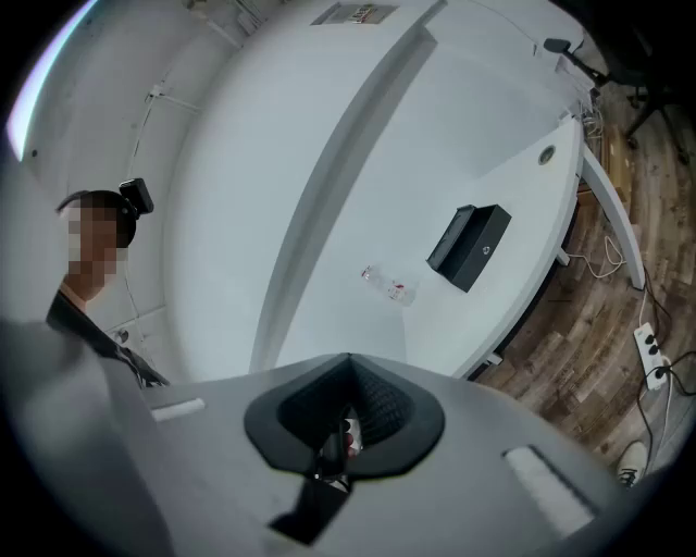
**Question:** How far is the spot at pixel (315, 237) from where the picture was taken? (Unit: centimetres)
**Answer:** 88.8

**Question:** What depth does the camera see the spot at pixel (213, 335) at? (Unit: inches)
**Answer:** 44.5

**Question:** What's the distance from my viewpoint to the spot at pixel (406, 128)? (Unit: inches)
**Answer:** 25.5

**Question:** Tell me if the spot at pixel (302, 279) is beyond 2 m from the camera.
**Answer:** no

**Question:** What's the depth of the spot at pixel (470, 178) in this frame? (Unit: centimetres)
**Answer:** 63.3

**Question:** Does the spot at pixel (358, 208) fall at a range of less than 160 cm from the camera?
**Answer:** yes

